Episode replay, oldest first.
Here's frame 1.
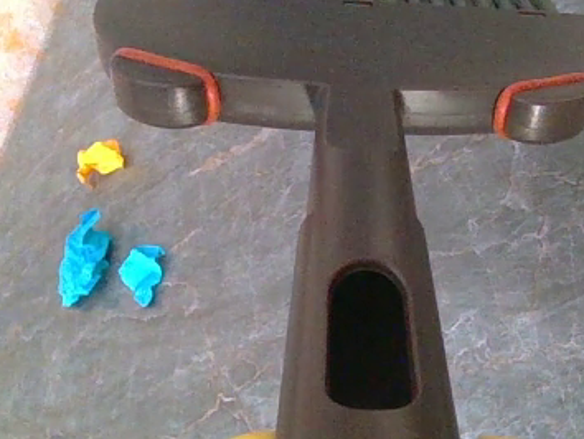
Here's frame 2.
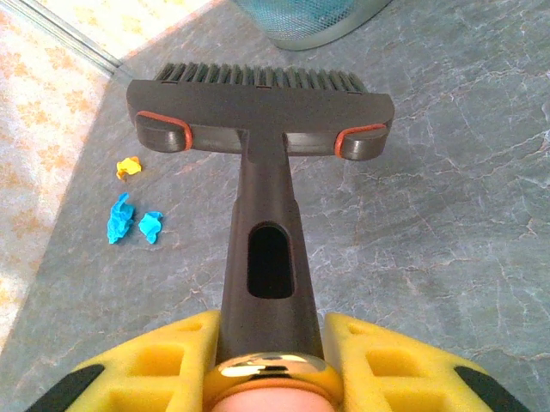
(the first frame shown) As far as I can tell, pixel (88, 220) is 49.2 cm from the camera.
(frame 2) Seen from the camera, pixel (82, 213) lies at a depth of 58.2 cm.
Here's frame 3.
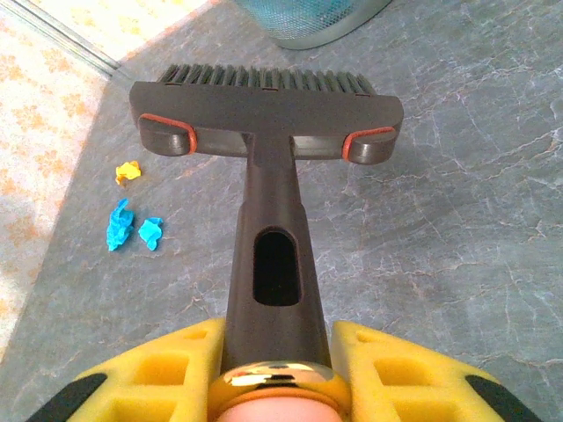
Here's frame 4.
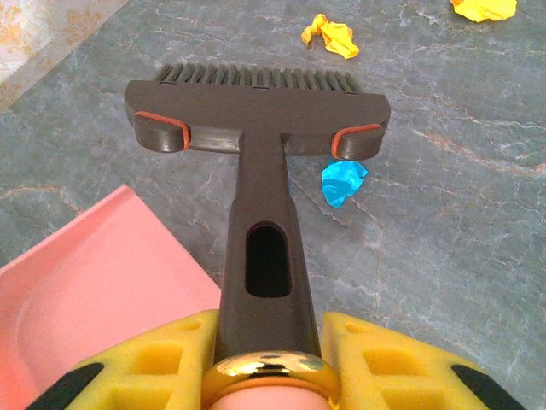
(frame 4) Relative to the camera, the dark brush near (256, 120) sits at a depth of 15.8 cm.
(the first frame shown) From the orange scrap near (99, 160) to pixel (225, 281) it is 19.9 cm.
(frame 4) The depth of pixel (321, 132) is 15.6 cm.
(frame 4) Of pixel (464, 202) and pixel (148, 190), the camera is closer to pixel (464, 202).
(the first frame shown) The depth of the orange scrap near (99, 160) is 53.1 cm.
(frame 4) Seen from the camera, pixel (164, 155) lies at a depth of 32.1 cm.
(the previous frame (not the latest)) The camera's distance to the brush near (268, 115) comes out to 16.2 cm.
